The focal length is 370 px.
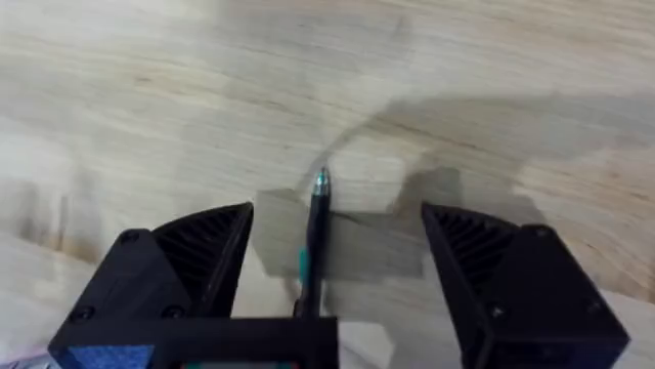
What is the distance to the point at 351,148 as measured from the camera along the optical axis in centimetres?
24.4

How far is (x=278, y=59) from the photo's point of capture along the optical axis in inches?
9.92

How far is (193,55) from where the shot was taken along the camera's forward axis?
265 millimetres

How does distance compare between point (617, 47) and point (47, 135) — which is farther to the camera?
point (47, 135)

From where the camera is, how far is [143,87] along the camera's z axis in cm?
27.4

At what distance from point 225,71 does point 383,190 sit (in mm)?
136

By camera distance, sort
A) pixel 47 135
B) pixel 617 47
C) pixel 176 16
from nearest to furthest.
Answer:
pixel 617 47
pixel 176 16
pixel 47 135

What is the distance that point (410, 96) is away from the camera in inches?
9.24

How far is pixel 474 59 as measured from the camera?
22.6cm

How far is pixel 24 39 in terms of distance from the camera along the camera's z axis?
0.29 m

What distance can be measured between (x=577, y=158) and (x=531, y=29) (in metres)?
0.08

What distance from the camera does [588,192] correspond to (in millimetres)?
215

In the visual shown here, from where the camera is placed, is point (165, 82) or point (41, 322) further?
point (41, 322)

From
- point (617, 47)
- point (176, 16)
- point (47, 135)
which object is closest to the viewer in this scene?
point (617, 47)

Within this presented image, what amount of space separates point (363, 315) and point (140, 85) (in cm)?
22.8

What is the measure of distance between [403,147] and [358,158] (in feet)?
0.10

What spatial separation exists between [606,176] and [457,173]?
8.1cm

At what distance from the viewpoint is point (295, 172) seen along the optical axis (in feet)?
0.83

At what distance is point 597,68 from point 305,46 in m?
0.17

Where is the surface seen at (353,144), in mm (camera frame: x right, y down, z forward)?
(14, -23, 243)

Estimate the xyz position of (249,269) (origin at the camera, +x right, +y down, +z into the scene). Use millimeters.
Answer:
(-58, 63, 262)

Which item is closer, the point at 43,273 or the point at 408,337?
the point at 408,337

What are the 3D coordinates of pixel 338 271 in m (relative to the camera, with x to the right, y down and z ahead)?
(0.004, 0.061, 0.249)
